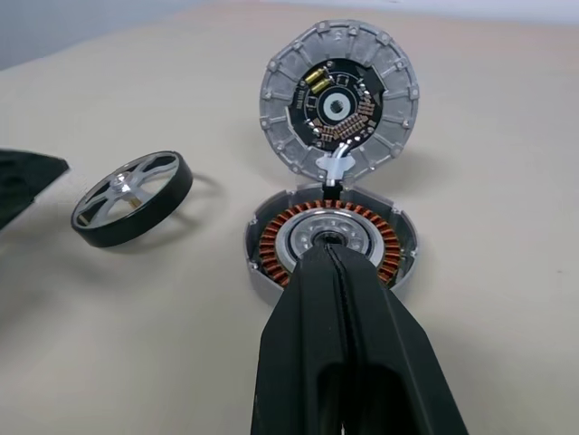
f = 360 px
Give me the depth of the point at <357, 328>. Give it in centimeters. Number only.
6.3

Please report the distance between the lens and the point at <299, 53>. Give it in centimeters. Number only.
19.8

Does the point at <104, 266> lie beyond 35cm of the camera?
No

